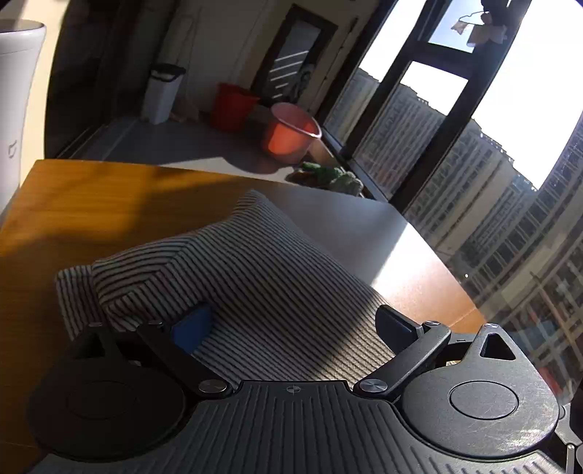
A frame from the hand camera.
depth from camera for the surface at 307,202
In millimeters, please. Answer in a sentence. Seen from the camera, the surface at 307,202 lies at a depth of 369 mm.
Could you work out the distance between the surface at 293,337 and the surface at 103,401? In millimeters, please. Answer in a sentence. The Euclidean distance from the surface at 293,337 to the surface at 103,401 measures 116 mm.
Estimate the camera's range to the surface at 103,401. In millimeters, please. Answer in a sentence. The distance between the lens and the surface at 103,401 is 46 mm.
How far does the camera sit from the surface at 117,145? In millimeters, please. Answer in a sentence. The camera is separated from the surface at 117,145 by 1155 mm.
